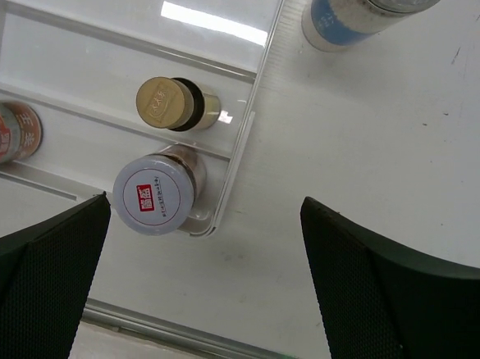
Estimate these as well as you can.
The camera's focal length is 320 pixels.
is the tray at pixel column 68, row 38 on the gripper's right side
no
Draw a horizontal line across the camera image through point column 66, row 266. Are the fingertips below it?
no
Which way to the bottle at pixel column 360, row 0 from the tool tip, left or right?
right
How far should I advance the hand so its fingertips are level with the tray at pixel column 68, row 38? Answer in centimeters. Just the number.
22.0
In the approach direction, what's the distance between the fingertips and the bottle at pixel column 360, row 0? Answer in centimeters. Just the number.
10.9
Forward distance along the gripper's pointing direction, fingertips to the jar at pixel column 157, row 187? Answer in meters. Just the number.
0.058
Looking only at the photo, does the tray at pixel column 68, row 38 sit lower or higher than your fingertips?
higher
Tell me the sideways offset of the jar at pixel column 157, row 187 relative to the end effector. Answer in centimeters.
3.9 left
